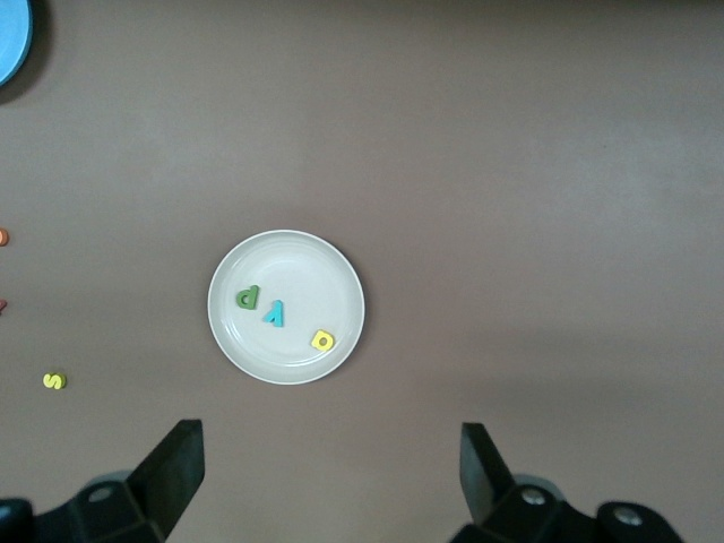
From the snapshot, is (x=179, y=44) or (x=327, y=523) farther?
(x=327, y=523)

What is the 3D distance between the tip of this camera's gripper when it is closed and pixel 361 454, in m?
0.473

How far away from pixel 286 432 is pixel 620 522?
55.4cm

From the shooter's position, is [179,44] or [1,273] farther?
[1,273]

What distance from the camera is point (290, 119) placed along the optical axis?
0.549m

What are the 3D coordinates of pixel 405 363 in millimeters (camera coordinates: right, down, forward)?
(54, 120, 580)

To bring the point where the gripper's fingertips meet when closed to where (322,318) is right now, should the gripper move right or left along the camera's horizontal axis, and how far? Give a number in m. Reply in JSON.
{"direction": "left", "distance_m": 0.044}

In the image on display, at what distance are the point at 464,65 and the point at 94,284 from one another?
21.92 inches

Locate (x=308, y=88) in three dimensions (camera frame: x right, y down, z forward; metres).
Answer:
(-0.071, -0.230, 0.545)

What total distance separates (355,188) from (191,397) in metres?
0.360

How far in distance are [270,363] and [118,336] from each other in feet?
0.700

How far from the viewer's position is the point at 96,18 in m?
0.545

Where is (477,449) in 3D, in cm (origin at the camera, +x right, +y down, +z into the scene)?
(3.3, 5.1, 12.7)

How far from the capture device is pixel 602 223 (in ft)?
1.815

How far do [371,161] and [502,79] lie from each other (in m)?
0.190

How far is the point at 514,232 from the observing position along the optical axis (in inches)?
21.96

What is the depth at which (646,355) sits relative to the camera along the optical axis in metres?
0.570

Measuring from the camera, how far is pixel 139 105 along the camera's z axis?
55.3cm

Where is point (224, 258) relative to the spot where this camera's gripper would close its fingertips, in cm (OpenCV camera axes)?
(-16.3, -7.8, 37.9)

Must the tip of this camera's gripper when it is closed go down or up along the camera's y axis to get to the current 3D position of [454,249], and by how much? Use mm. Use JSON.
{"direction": "up", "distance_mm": 90}

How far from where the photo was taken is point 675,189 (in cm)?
54.6

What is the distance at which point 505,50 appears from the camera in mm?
533

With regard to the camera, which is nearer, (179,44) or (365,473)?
(179,44)

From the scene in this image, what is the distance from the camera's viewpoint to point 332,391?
0.588 meters

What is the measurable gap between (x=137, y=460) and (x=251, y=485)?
0.541ft
